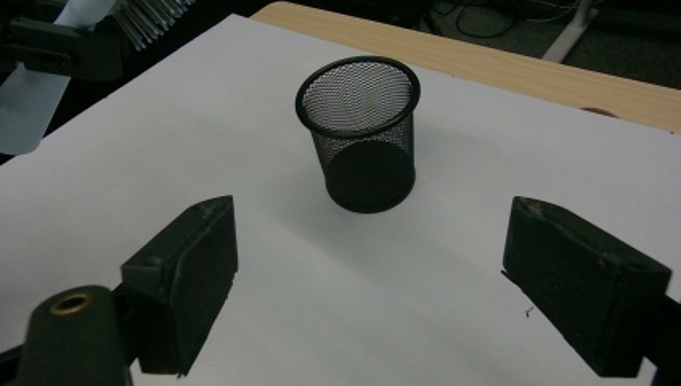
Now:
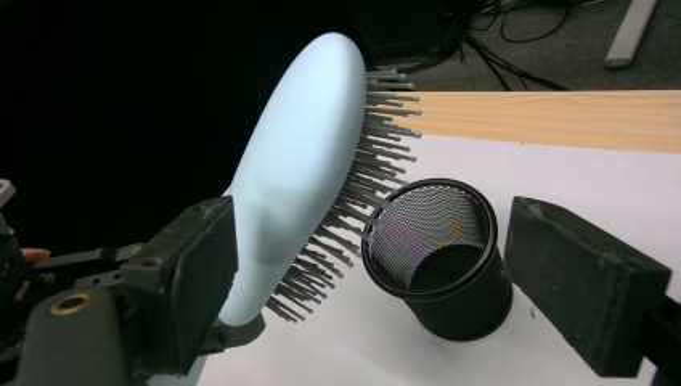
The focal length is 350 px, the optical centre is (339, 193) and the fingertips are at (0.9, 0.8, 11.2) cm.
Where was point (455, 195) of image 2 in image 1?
[394, 75]
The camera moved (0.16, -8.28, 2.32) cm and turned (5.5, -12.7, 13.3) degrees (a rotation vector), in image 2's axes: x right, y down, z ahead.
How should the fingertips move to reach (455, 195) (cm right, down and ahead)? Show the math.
Same point in image 1: (394, 75)
Lens distortion: small
Corrected for the turn = (394, 75) rotated by (-5.5, 12.7, -13.3) degrees = (448, 87)
Parallax in y = 87 - 195 = -108 px
Pixels from centre = 87 - 193 = -106 px
Depth = (focal length * move down - pixels from centre * move ahead) / parallax = (350 * (-8.28) - (-106) * 2.32) / (-108) = (-2898 - (-245.92)) / (-108) = -2652.08 / (-108) = 24.6 cm
Right of the camera = (x - centre x) * depth / focal length = (455 - 339) * 24.6 / 350 = 8.2 cm
Down from the camera = (y - centre y) * depth / focal length = (195 - 193) * 24.6 / 350 = 0.1 cm
From the fingertips = (right, down, depth) - fingertips = (8.2, 0.1, 24.6) - (0.9, 0.8, 11.2) = (7.3, -0.7, 13.4) cm
Between the fingers? no
